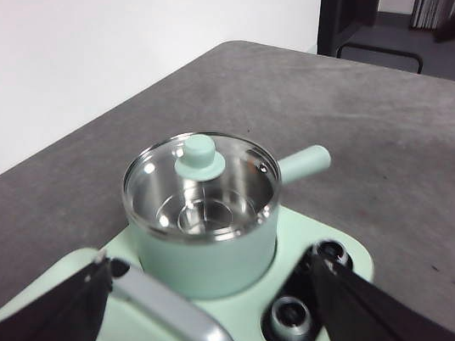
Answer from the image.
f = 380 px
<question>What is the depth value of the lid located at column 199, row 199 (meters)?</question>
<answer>0.440 meters</answer>
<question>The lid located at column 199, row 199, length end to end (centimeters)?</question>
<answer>15.2 centimeters</answer>
